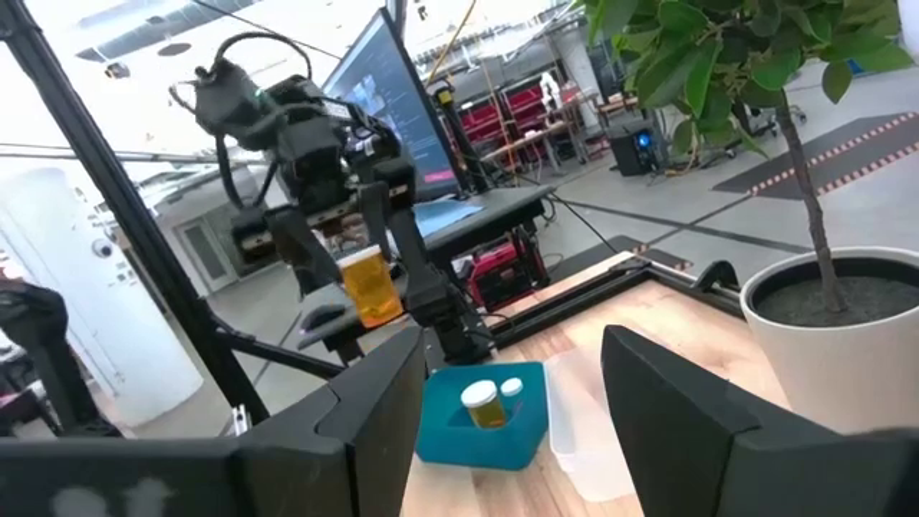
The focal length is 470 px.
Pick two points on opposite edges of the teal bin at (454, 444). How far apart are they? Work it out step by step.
True size ≈ 13.8 cm
Opposite edges: (482, 365), (482, 467)
Apparent size = 467 - 365 = 102 px
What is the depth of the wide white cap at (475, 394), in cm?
58.8
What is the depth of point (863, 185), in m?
3.022
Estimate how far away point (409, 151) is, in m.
1.271
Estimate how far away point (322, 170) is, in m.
0.440
